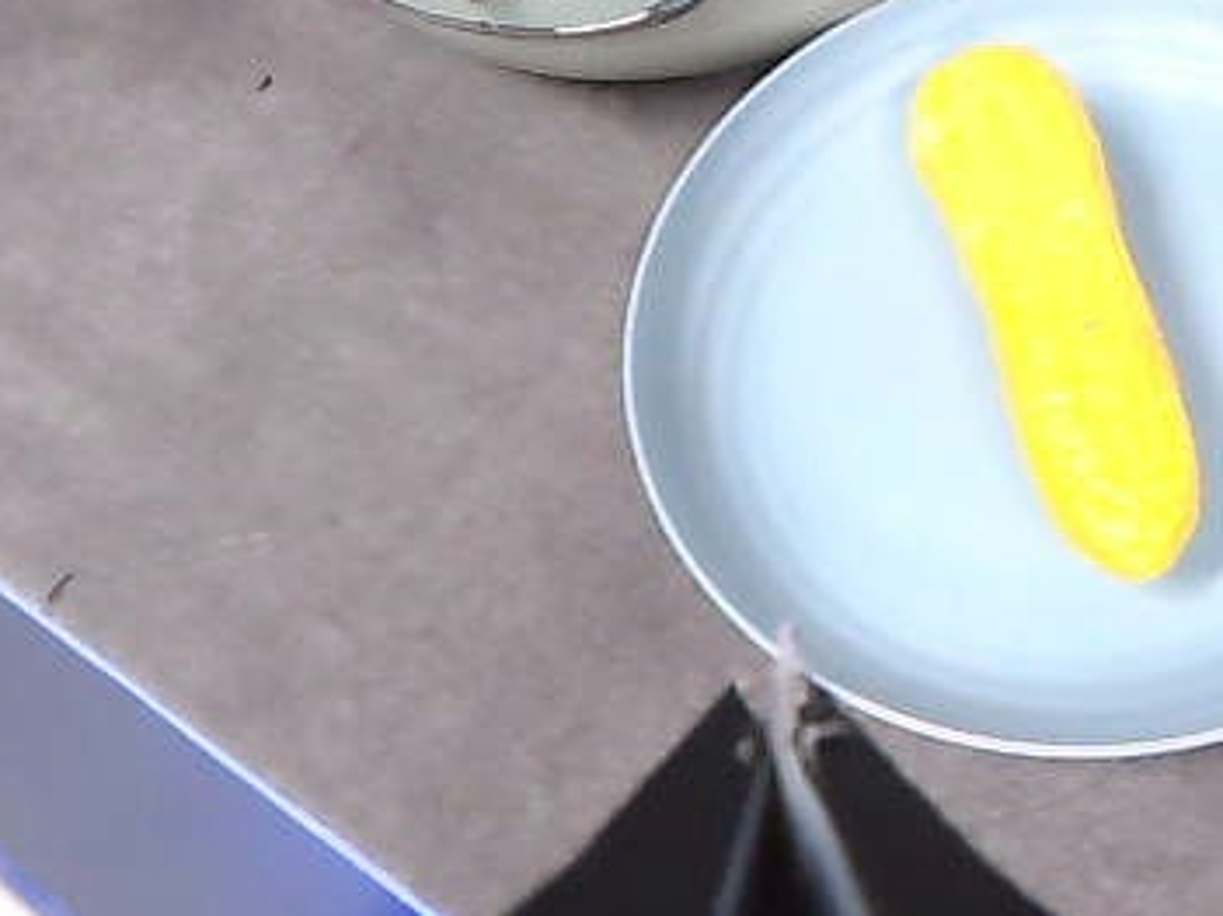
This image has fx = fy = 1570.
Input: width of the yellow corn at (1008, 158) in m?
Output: around 0.033 m
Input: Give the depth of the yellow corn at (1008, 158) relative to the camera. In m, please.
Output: around 0.344 m
